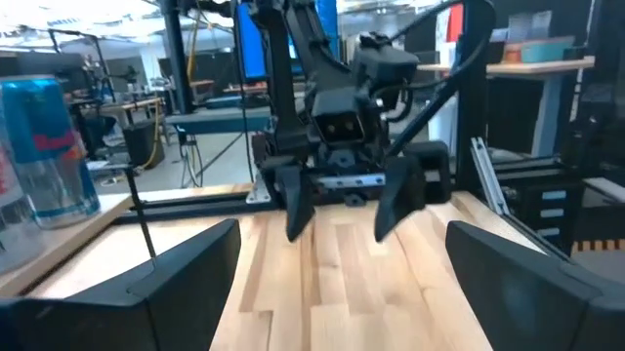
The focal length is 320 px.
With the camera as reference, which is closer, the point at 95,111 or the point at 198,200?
the point at 198,200

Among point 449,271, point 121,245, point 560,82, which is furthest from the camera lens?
point 560,82

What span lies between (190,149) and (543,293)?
1.23 m

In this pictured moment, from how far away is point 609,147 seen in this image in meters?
0.60

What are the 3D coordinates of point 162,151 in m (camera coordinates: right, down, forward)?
(-2.142, -0.381, 4.421)

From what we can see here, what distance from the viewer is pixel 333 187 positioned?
32.3 cm

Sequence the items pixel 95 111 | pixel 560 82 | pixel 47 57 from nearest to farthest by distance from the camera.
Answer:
pixel 560 82
pixel 47 57
pixel 95 111

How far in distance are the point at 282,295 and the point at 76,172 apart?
259 millimetres

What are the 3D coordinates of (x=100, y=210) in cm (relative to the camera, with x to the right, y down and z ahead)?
(-22.3, 3.3, 32.4)

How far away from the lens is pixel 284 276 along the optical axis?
1.412 ft

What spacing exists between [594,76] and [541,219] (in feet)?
0.95

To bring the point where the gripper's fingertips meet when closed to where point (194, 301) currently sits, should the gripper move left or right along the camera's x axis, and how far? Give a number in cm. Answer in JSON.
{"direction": "left", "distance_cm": 3.9}

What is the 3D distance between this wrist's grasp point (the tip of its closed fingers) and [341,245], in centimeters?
39.3

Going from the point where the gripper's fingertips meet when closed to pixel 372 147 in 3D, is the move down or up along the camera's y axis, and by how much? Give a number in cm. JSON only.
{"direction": "up", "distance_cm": 5.0}

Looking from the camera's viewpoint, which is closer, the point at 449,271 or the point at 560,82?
the point at 449,271

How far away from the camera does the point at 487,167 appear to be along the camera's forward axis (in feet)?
1.88

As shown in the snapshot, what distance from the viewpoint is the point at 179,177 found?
3566mm

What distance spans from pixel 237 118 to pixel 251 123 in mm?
52

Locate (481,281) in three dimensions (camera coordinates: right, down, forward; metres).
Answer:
(0.046, 0.029, 0.087)

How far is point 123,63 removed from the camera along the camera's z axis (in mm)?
4594

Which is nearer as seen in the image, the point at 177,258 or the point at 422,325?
the point at 177,258

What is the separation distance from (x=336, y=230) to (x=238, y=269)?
0.567 feet

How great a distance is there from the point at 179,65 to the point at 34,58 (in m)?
3.53

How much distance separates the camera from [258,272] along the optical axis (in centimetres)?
44.6

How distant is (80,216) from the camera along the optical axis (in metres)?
0.30

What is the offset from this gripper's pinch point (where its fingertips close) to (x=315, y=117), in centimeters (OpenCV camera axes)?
(-1.0, -7.8, 19.6)

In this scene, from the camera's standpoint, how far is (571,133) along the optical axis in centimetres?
63.6
